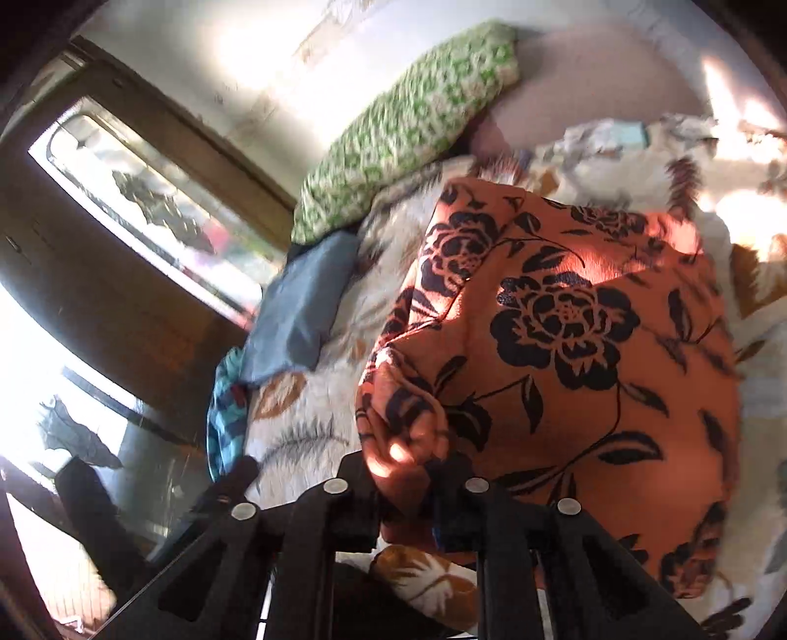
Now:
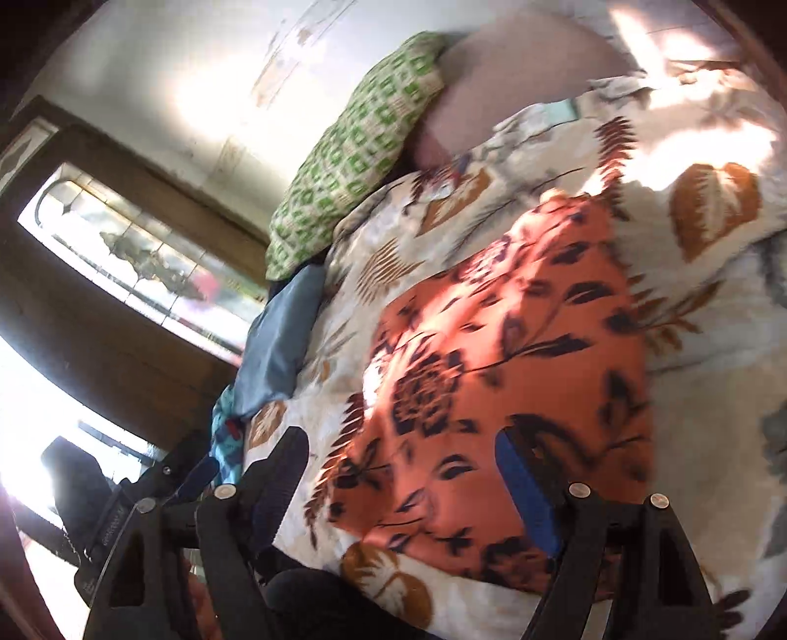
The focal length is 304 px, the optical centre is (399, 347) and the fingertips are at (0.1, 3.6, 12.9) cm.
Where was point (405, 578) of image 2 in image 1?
[453, 580]
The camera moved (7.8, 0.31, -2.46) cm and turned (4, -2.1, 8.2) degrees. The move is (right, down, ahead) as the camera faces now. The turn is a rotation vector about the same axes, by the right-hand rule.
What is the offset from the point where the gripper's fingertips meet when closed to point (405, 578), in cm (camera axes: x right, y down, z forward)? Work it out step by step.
In image 1: (453, 580)
Lens distortion: too large to triangulate
Depth by eye ≈ 20.6 cm
Right of the camera ≈ 0.5 cm
Down from the camera ≈ 19.9 cm
From the fingertips = (right, down, depth) − fingertips = (0.5, 19.9, 20.6) − (0.1, 3.6, 12.9) = (0.4, 16.3, 7.7) cm
Would closing now pinch that exact spot? no
